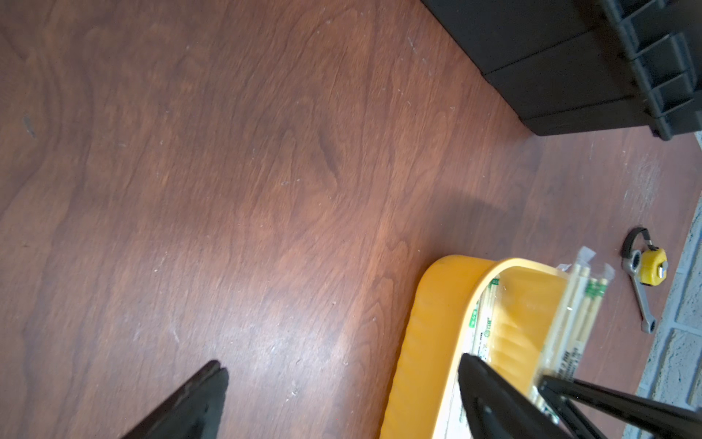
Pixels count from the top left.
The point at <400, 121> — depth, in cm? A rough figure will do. 20 cm.
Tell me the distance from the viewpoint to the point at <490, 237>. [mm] 267 mm.
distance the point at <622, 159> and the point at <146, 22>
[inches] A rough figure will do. 22 in.
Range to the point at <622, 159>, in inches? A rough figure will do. 14 in.
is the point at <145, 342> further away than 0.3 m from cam Nope.
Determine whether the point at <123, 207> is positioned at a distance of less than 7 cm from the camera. Nope.
